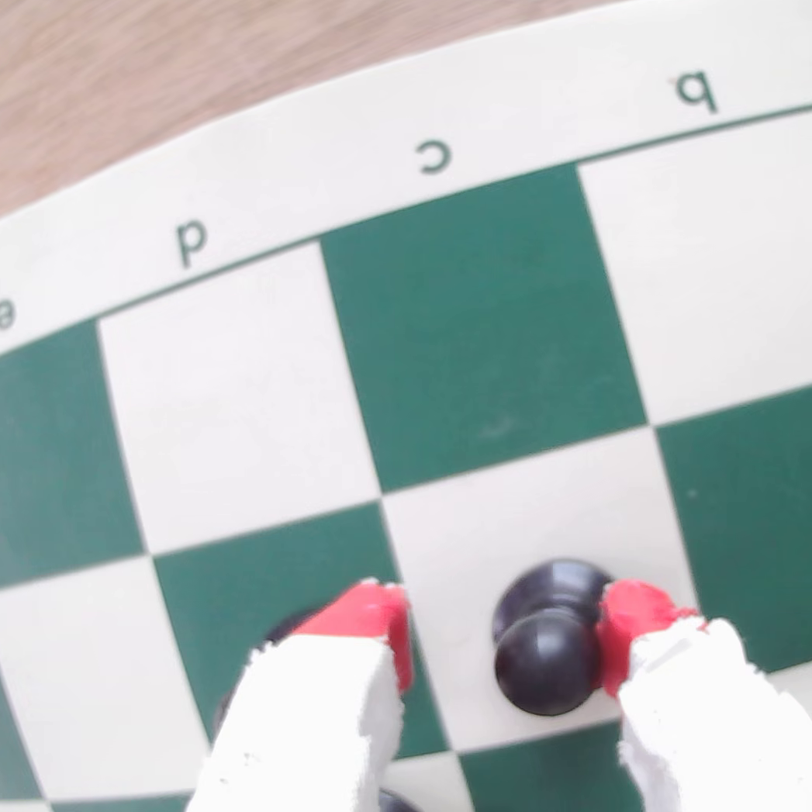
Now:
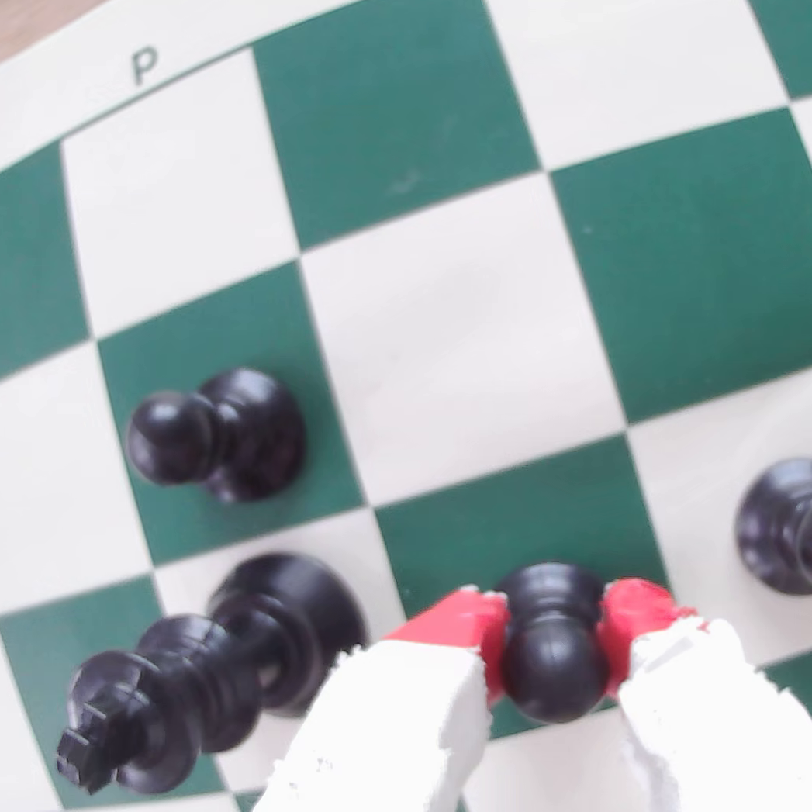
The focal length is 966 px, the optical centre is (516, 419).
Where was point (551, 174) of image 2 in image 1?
[658, 430]
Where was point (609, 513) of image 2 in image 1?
hidden
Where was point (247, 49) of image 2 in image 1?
[313, 242]
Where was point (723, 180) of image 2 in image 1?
out of view
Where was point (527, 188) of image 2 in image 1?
[631, 444]
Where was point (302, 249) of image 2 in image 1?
[384, 490]
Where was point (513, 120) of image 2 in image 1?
[619, 364]
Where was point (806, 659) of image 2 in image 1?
out of view
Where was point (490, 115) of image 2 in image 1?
[594, 355]
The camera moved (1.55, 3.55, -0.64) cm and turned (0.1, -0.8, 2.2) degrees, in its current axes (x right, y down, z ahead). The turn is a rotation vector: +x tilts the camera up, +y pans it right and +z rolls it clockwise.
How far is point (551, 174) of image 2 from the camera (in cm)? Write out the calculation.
In image 1: (658, 430)
Lens distortion: small
With the camera's turn undone = (658, 430) rotated by (-0.1, 0.8, -2.2) degrees = (672, 426)
Disparity in y = 426 - 174 = 252 px
Pixels from centre = 426 - 419 = 7 px
Depth = (focal length × move down - pixels from centre × move ahead) / disparity = (966 × 3.55 - 7 × (-0.64)) / 252 = (3429.3 - (-4.48)) / 252 = 3433.78 / 252 = 13.6 cm
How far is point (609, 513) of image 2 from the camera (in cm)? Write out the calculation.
In image 1: hidden, so can't triangulate
Depth ≈ 13.0 cm
